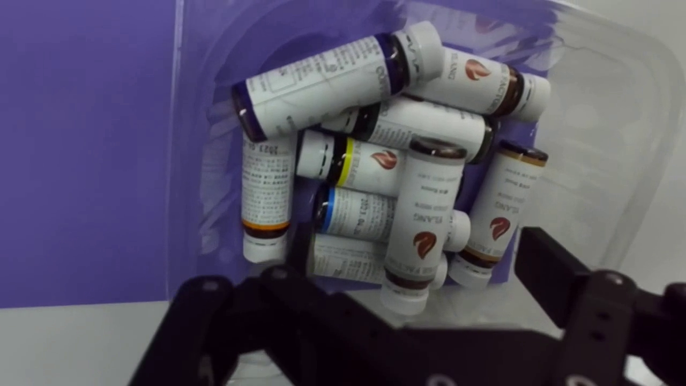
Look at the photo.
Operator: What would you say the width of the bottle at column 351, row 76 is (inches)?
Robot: around 0.9 in
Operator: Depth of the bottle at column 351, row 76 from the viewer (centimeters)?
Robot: around 14.1 cm
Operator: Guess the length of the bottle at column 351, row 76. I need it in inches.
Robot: around 3.1 in
